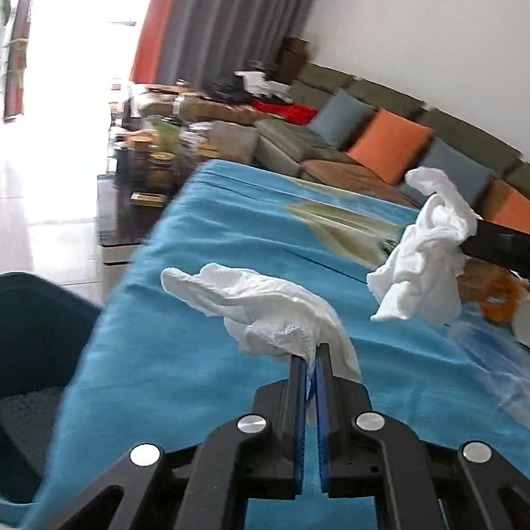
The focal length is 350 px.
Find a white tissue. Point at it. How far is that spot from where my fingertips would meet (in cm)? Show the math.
Where the fingertips would meet: pixel (308, 357), depth: about 13.1 cm
White tissue: pixel (275, 318), depth: about 12.1 cm
Forward = object depth - fingertip depth = 12.1 - 13.1 = -1.0 cm
Right of the fingertips: about -1.2 cm
Down from the fingertips: about -1.7 cm
Distance = sqrt(forward^2 + right^2 + down^2) = sqrt((-1.0)^2 + (-1.2)^2 + (-1.7)^2) = 2.3 cm
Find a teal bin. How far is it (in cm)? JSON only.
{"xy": [17, 345], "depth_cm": 23.9}
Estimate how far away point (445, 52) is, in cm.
193.7
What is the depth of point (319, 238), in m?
0.34
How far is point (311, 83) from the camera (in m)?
2.70
